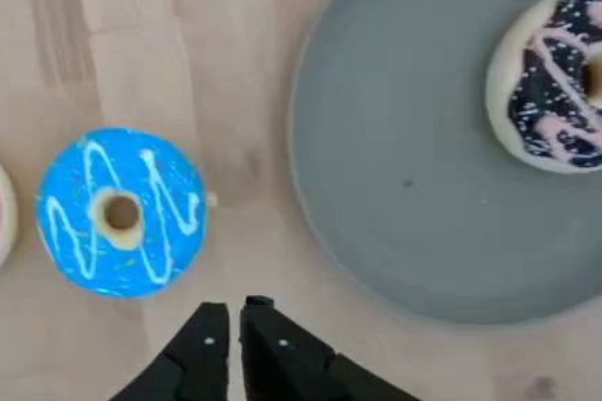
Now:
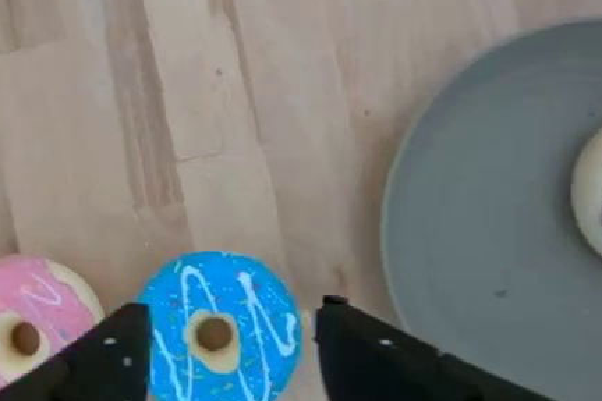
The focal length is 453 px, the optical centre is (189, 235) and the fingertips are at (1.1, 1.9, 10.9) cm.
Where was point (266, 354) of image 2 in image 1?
[167, 232]
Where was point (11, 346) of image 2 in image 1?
out of view
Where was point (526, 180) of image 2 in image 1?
[444, 65]
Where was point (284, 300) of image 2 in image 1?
[188, 179]
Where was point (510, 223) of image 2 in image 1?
[422, 110]
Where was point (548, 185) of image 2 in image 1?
[467, 73]
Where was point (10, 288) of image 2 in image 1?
out of view
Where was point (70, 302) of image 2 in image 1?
out of view
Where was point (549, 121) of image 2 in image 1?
[476, 2]
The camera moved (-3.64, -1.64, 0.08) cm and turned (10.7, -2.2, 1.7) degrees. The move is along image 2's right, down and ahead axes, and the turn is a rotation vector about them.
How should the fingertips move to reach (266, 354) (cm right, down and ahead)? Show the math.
Match in image 1: (167, 232)
Lens distortion: small
With the camera's turn undone = (167, 232) rotated by (-10.7, 2.2, -1.7) degrees = (185, 318)
Shift in x = 185 - 266 = -81 px
Pixels from centre = 185 - 189 = -4 px
Depth = (focal length * move right - pixels from centre * move ahead) / shift = (453 * (-3.64) - (-4) * 0.08) / (-81) = (-1648.92 - (-0.32)) / (-81) = -1648.6 / (-81) = 20.4 cm
Right of the camera = (x - centre x) * depth / focal length = (266 - 189) * 20.4 / 453 = 3.5 cm
Down from the camera = (y - centre y) * depth / focal length = (354 - 235) * 20.4 / 453 = 5.4 cm
From the fingertips = (right, down, depth) - fingertips = (3.5, 5.4, 20.4) - (1.1, 1.9, 10.9) = (2.4, 3.5, 9.5) cm
Would the fingertips close on that exact spot? no
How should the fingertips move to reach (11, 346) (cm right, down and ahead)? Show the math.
Match in image 1: out of view, so can't triangulate
Depth by eye ≈ 22.2 cm
Right of the camera = (x - centre x) * depth / focal length = (11 - 189) * 22.2 / 453 = -8.7 cm
Down from the camera = (y - centre y) * depth / focal length = (346 - 235) * 22.2 / 453 = 5.4 cm
From the fingertips = (right, down, depth) - fingertips = (-8.7, 5.4, 22.2) - (1.1, 1.9, 10.9) = (-9.8, 3.5, 11.3) cm
Would the fingertips close on that exact spot? no
